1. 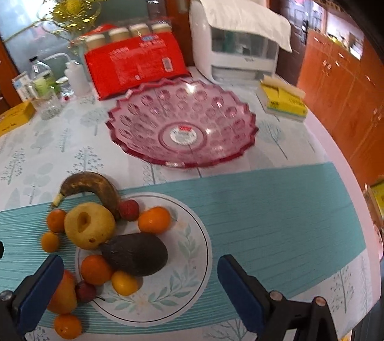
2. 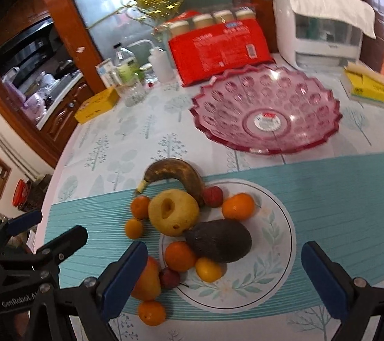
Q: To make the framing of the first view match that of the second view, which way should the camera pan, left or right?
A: left
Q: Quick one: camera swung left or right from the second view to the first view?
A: right
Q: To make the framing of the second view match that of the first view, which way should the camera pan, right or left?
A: right
